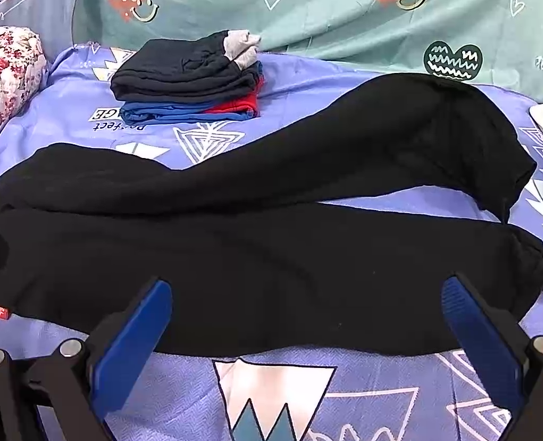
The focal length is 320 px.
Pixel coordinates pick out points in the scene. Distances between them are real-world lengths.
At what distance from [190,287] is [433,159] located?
1.062 feet

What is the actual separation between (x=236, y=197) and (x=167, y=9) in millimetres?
532

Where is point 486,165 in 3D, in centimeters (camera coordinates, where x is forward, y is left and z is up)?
(31.0, -24.6, 5.9)

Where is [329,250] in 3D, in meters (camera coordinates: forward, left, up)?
(0.287, -0.051, -0.027)

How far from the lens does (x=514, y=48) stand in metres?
0.511

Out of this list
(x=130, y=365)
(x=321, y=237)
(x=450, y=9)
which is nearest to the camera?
(x=130, y=365)

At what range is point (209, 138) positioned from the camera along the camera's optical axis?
1.418 feet

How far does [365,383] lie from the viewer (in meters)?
0.198

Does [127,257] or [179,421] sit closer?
[179,421]

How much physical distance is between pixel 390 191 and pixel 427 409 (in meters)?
0.252

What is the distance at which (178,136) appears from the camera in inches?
17.18

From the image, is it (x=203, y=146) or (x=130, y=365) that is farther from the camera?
(x=203, y=146)

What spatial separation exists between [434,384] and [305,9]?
63.7 cm

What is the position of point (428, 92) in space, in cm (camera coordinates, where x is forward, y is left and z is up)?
(32.2, -18.0, 14.6)

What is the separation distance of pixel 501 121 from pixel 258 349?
1.128ft

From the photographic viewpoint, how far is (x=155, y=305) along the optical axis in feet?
0.347

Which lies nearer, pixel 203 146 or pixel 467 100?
pixel 467 100

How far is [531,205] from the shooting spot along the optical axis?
13.72 inches

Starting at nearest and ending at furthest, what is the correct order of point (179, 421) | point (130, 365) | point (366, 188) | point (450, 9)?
1. point (130, 365)
2. point (179, 421)
3. point (366, 188)
4. point (450, 9)

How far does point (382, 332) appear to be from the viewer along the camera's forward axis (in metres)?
0.224

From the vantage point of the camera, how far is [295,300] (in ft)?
0.809

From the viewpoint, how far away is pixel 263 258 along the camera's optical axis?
11.00 inches
